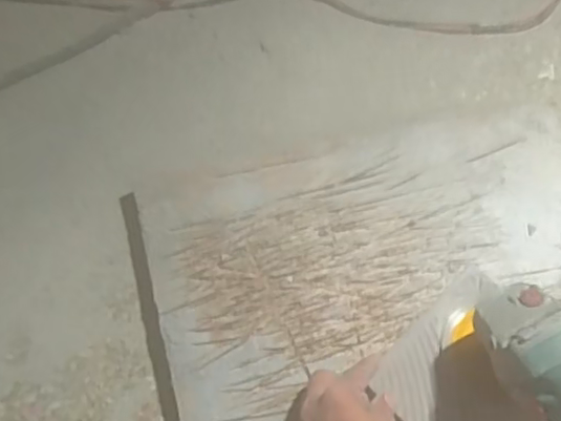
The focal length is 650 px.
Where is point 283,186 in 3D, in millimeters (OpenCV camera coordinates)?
(3, -22, 616)

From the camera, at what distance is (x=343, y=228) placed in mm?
603

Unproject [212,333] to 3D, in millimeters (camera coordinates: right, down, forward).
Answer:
(-58, 105, 556)

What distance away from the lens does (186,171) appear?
2.049 feet

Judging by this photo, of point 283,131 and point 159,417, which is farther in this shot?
point 283,131

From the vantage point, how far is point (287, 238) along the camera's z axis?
59.6 centimetres

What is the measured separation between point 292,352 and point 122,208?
0.707 ft

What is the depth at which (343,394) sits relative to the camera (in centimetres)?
46.4

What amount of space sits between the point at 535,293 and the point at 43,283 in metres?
0.42

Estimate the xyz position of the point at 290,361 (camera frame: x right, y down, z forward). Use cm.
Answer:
(0.9, 12.8, 54.8)

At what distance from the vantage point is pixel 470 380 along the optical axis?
0.54 meters

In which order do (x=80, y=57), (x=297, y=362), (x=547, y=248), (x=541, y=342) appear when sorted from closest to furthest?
(x=541, y=342), (x=297, y=362), (x=547, y=248), (x=80, y=57)

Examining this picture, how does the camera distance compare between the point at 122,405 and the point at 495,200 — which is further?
the point at 495,200

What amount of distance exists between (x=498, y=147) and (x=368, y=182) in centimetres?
13.7

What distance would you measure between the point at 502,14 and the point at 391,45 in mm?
141

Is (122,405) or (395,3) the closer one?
(122,405)

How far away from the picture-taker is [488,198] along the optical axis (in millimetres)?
620

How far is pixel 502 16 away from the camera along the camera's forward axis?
747 mm

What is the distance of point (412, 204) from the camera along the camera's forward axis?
61.6 cm

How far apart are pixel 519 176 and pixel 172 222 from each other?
336mm

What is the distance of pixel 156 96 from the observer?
68.2cm

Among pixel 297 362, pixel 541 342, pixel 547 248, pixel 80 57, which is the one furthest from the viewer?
pixel 80 57

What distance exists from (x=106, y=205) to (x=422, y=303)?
0.31 meters
